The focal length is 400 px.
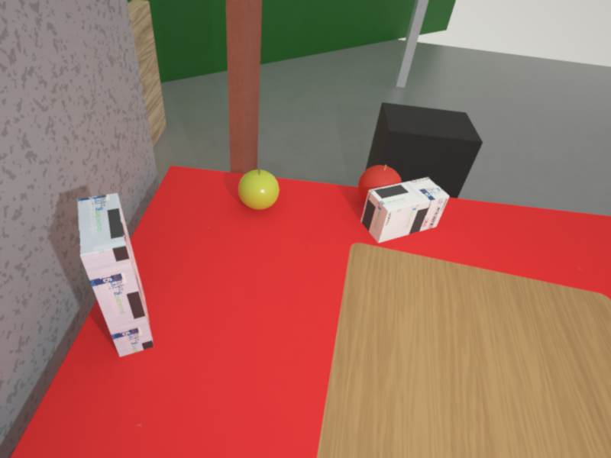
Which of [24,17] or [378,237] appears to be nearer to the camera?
[24,17]

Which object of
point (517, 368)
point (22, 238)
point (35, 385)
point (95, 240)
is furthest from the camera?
point (517, 368)

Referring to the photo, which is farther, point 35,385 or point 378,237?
point 378,237

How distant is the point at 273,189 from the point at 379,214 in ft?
0.614

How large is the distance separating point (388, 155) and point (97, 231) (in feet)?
4.479

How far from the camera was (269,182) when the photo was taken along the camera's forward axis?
694mm

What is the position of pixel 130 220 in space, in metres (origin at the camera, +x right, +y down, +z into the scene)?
(-0.317, -0.016, 0.725)

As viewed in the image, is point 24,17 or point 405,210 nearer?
point 24,17

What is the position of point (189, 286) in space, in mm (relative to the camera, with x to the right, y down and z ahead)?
(-170, 85, 585)

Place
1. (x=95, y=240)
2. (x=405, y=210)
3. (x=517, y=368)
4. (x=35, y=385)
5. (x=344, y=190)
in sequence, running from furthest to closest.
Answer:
(x=344, y=190)
(x=405, y=210)
(x=517, y=368)
(x=35, y=385)
(x=95, y=240)

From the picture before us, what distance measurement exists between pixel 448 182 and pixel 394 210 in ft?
3.748

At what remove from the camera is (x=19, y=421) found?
46.8cm

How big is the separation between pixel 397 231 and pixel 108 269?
47.0 cm

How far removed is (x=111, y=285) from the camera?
1.350ft

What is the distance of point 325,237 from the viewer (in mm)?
695

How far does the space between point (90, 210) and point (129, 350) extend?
18.6 centimetres

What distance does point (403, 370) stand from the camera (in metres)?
0.520

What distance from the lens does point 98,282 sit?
0.403m

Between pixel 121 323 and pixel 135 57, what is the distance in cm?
45.6

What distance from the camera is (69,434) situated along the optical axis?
424 millimetres

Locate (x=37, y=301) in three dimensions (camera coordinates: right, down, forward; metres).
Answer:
(-0.321, 0.087, 0.477)

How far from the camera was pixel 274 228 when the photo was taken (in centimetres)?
69.7

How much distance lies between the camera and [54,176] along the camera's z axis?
48.3cm
